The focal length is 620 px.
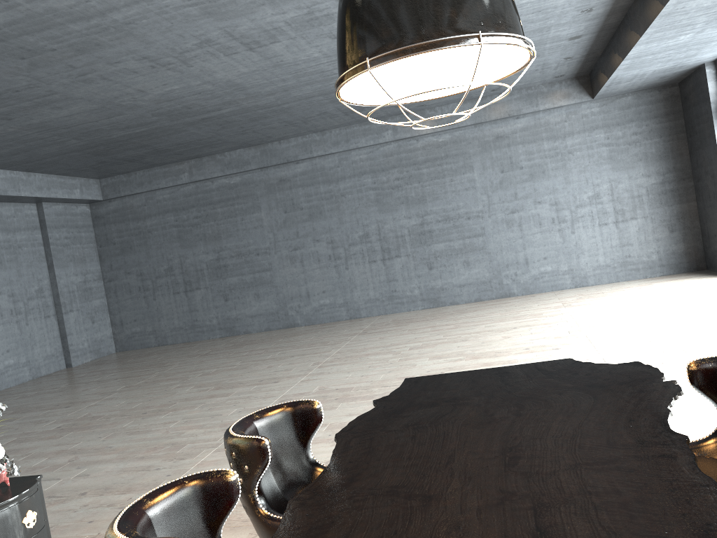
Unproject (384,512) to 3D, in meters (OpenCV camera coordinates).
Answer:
(0.08, 0.72, 1.80)

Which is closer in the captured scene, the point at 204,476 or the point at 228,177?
the point at 204,476

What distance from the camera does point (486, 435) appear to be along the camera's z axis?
231 centimetres

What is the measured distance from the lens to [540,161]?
13186mm

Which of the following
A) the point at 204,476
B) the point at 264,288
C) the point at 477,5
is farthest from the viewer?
the point at 264,288

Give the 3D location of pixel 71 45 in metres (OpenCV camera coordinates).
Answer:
(-3.10, -2.35, 6.72)

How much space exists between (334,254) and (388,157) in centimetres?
253

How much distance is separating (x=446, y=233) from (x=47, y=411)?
333 inches

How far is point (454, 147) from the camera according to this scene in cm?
1356

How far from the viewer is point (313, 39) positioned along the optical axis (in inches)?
308

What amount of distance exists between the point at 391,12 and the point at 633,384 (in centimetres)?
187

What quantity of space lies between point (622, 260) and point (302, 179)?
7189 mm

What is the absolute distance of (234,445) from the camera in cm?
222

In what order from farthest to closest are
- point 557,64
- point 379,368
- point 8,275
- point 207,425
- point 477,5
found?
point 8,275 > point 557,64 > point 379,368 > point 207,425 > point 477,5

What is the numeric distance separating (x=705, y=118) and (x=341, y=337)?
7793mm

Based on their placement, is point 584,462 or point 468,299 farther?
point 468,299

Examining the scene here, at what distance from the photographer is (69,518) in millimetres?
4753

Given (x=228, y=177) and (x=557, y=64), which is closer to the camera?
(x=557, y=64)

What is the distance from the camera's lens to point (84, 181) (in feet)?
48.6

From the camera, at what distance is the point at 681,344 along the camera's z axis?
6918 millimetres

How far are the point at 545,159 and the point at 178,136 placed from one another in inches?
296

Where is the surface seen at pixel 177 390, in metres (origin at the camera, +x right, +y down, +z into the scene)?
(-2.69, 1.90, 9.22)

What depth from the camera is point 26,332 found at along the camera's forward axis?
13230 millimetres
